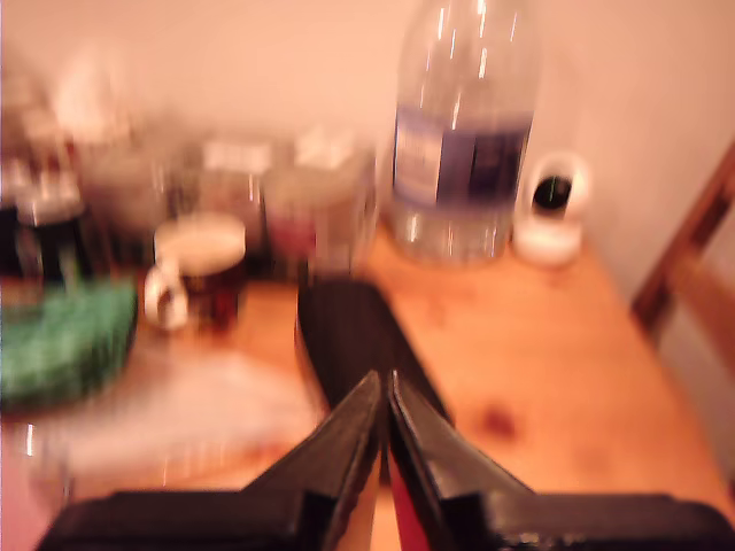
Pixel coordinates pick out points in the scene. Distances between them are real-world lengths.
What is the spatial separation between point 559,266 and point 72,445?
532 millimetres

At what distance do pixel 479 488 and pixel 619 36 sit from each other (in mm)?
638

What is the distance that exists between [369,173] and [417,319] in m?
0.187

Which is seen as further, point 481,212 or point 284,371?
point 481,212

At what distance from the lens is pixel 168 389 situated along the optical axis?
43.0 cm

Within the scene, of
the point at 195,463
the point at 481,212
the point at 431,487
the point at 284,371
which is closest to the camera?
the point at 431,487

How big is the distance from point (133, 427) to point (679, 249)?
0.627 m

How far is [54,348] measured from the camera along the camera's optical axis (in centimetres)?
40.0

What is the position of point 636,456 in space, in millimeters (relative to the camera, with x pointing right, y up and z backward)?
(196, -134, -392)

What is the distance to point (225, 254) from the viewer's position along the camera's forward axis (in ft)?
1.565

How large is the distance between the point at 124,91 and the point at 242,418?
20.28 inches

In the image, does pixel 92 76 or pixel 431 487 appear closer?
pixel 431 487

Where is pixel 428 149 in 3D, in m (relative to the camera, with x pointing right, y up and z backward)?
(0.057, 0.137, -0.555)

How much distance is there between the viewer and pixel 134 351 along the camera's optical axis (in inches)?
18.54

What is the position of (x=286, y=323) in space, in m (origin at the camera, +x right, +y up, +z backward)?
(-0.089, -0.045, -0.519)

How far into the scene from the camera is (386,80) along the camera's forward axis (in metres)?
0.650

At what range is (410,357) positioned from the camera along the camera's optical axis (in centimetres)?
40.7

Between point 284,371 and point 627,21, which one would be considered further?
point 627,21

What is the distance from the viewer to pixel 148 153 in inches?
22.83

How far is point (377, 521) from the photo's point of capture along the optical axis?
1.111 ft

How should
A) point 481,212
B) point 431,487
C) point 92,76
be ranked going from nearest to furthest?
1. point 431,487
2. point 481,212
3. point 92,76

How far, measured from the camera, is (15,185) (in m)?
0.510

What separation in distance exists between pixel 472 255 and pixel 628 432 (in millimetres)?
273
